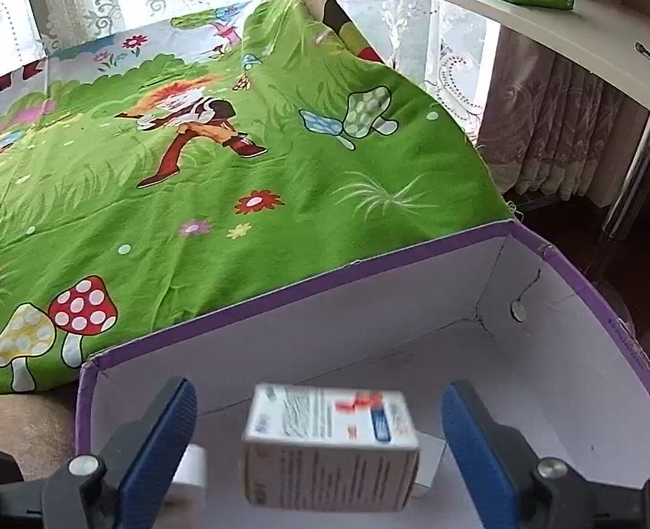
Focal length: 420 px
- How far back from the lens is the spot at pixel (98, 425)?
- The depth is 20.0 cm.
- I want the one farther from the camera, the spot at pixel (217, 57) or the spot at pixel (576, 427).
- the spot at pixel (217, 57)
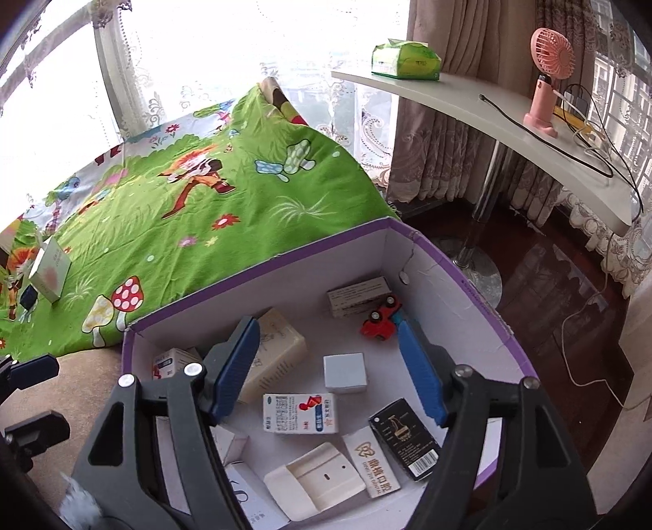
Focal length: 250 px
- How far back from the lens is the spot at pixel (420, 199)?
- The depth is 107.4 cm.
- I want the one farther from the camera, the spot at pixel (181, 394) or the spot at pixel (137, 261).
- the spot at pixel (137, 261)
